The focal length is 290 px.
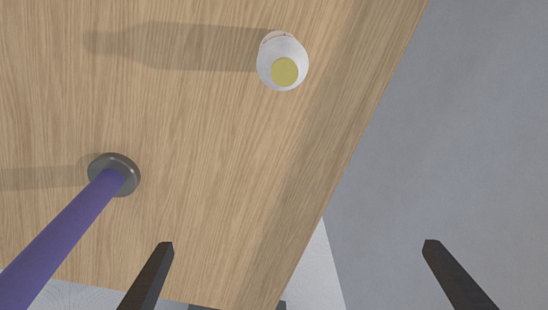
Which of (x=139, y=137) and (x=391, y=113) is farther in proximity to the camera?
(x=391, y=113)

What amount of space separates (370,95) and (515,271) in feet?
1.162

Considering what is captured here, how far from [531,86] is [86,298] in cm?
216.0

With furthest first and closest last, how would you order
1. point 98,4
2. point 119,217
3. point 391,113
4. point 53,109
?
point 391,113 → point 119,217 → point 53,109 → point 98,4

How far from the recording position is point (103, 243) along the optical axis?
630 mm

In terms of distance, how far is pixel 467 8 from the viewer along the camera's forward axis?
2.349 ft

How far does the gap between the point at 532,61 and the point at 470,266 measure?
38.4 cm

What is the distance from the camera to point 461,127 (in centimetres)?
63.1

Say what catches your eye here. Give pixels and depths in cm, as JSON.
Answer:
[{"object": "bottle", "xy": [284, 64], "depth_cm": 30.4}]

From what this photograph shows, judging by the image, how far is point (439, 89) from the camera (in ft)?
2.410

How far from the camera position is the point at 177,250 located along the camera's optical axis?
2.111 feet

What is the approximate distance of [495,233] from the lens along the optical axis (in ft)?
1.616

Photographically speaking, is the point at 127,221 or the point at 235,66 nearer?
the point at 235,66

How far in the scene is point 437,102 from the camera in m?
0.728

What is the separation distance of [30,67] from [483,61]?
2.821 feet

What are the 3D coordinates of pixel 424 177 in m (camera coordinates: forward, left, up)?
(0.699, -0.368, -0.056)

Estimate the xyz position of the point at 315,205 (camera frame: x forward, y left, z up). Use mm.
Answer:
(594, -86, -105)

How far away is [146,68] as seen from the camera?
462 millimetres
